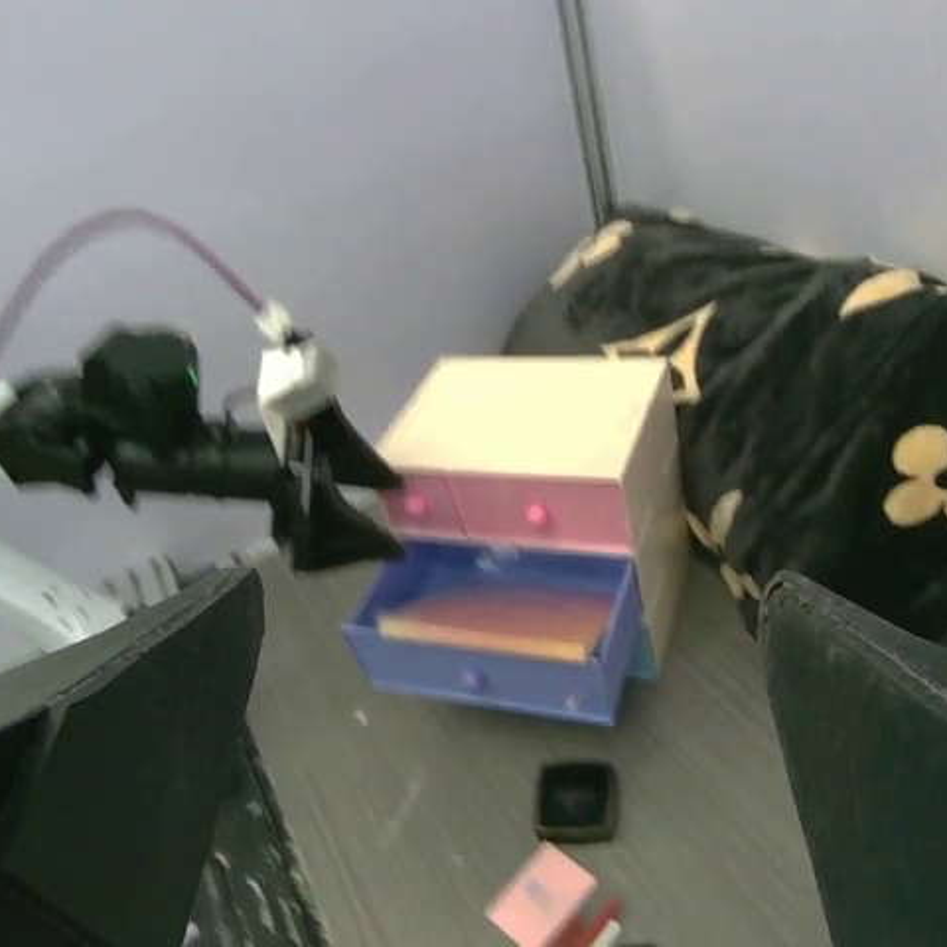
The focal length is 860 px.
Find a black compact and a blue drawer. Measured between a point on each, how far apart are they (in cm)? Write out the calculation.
Black compact: pixel (575, 784), depth ≈ 70.7 cm
Blue drawer: pixel (551, 689), depth ≈ 66.3 cm
Gap in the image plane ≈ 9.2 cm
Depth gap = 70.7 − 66.3 = 4.4 cm
Distance = √(gap in the image plane² + depth gap²) = √(9.2² + 4.4²) = 10.2 cm
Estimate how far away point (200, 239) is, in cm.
94.7
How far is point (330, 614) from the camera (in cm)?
95.2
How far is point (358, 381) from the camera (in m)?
1.133
